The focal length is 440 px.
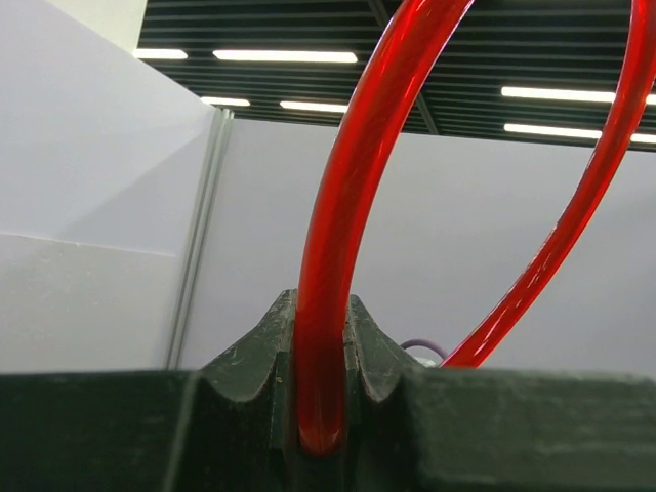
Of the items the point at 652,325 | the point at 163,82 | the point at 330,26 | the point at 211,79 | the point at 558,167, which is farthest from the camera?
the point at 211,79

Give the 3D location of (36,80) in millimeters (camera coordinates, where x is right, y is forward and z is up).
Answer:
(-444, 665, 252)

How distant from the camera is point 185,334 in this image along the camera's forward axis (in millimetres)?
1043

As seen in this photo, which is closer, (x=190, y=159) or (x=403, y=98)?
(x=403, y=98)

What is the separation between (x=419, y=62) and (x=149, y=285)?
953mm

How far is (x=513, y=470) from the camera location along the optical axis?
3.0cm

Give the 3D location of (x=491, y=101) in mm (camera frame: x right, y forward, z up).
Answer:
(1258, 3405, 1109)

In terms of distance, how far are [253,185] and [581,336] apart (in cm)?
72.8

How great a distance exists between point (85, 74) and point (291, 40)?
2.720 metres

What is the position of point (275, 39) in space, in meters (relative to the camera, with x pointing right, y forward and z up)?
(-0.384, 3.203, 1.500)

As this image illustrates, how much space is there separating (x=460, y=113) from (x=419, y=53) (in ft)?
12.986

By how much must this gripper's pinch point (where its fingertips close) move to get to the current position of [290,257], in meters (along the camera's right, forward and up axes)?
(-0.078, 0.821, -0.007)

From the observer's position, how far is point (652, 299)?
73.2 cm

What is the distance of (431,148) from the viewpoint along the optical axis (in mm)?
893

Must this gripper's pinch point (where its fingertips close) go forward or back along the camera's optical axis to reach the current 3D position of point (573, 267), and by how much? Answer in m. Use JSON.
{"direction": "forward", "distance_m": 0.629}

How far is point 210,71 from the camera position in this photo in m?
4.005

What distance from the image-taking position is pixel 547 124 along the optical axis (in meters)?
3.621

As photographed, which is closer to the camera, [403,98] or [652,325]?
[403,98]

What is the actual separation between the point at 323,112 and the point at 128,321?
3509 mm

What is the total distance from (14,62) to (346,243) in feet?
2.472

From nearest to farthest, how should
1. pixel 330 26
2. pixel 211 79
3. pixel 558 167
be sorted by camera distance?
pixel 558 167, pixel 330 26, pixel 211 79

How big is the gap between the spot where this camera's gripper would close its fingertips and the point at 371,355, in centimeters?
6.1

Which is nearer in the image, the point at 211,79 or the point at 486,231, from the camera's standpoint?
the point at 486,231

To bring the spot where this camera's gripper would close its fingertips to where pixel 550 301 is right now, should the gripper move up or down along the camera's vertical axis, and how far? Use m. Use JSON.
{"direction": "down", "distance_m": 0.080}

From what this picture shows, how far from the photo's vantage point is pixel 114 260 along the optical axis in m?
0.852

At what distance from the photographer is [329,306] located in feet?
0.329

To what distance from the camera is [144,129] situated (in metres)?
0.867
